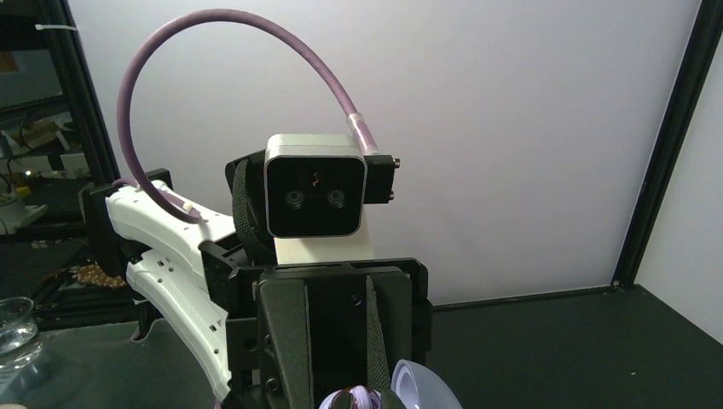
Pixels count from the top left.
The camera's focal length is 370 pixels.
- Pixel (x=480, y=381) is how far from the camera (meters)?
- 0.570 m.
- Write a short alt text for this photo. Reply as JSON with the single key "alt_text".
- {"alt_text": "A white and black robot arm with a camera and a looping purple cable, in front of a pale wall panel"}
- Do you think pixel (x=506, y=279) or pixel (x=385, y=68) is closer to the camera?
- Pixel (x=385, y=68).
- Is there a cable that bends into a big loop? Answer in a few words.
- Yes, there is
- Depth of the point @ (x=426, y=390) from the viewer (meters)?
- 0.114 m.
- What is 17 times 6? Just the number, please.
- 102
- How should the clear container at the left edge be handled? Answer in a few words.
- Gently, keeping it upright
